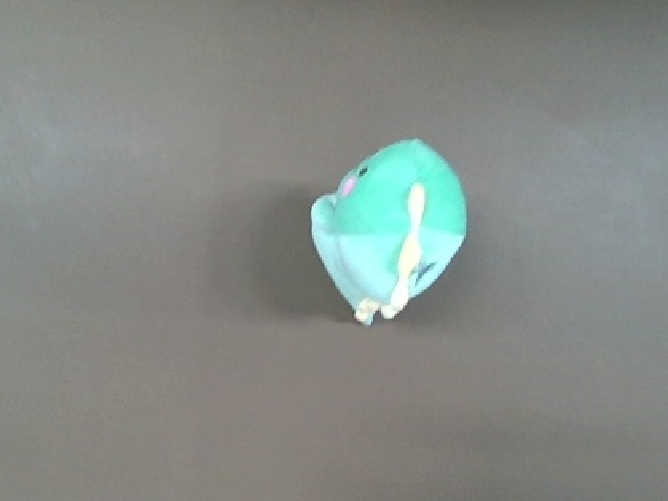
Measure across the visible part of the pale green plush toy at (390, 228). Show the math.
Physical size ≈ 10.7 cm
Edges: (346, 176), (434, 279)
Size in the image = √((434 - 346)² + (279 - 176)²) = 135 px
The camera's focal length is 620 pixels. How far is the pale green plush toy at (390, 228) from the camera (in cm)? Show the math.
Distance = focal length × physical size / size in the image = 620 × 10.7 / 135 = 49.1 cm
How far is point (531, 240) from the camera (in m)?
0.64
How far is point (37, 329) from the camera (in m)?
0.64
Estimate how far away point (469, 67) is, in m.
0.62
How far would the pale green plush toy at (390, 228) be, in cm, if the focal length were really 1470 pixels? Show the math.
Distance = focal length × physical size / size in the image = 1470 × 10.7 / 135 = 116.5 cm
